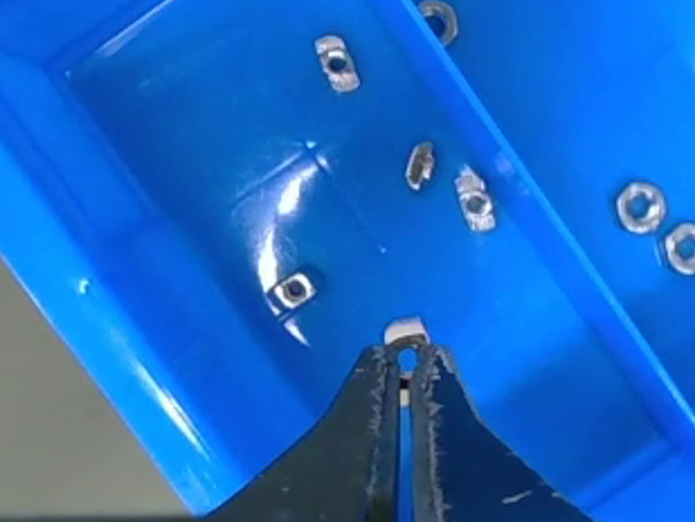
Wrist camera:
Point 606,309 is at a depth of 20.0 centimeters.
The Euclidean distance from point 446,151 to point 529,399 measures 7.3 centimeters.
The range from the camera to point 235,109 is 24.1 centimeters.
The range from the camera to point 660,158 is 23.9 centimeters.
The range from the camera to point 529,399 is 24.4 centimeters.
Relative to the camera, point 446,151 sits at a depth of 24.0 centimeters.
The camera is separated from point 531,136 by 24.0 centimeters.
